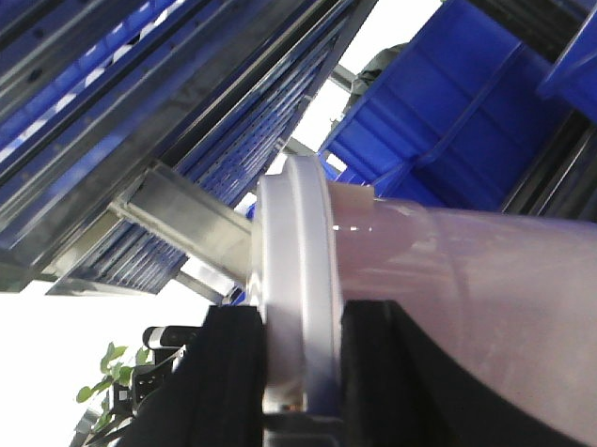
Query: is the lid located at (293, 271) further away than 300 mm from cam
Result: No.
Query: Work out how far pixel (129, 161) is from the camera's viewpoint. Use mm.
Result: 438 mm.
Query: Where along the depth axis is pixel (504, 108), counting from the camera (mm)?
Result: 822 mm.
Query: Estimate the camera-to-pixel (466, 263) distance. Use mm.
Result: 144 mm.
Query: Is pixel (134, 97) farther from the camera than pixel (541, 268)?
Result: Yes.
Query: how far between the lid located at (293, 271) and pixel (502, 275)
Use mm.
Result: 69 mm.
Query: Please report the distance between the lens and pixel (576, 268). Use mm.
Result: 148 mm.
